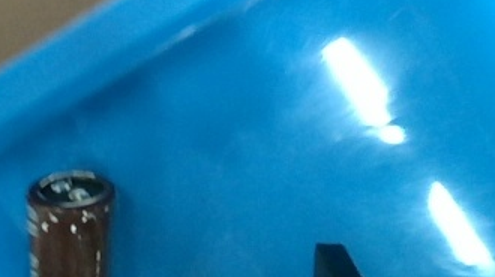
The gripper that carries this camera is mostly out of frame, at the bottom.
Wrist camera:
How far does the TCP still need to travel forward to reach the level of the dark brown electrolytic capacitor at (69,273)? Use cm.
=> Estimated 1.9 cm.
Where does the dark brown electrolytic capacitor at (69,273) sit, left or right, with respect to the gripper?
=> Left, that's it.
